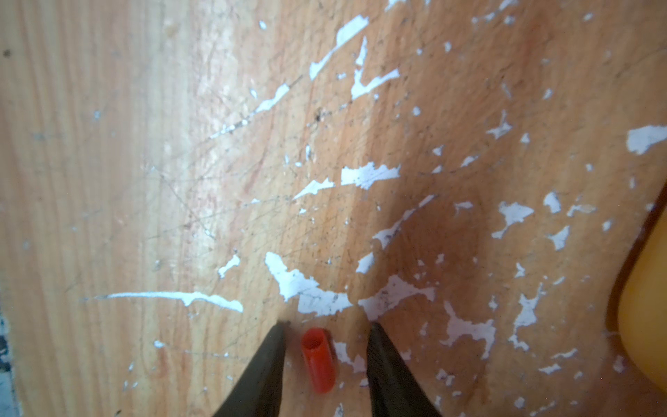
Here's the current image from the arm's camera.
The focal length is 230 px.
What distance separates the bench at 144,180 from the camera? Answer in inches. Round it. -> 3 in
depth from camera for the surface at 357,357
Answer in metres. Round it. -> 0.10 m
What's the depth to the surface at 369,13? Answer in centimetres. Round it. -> 7 cm
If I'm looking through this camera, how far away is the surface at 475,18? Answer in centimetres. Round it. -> 7 cm
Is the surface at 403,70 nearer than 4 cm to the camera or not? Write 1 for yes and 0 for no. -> 0
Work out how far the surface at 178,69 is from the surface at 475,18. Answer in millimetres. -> 95 mm
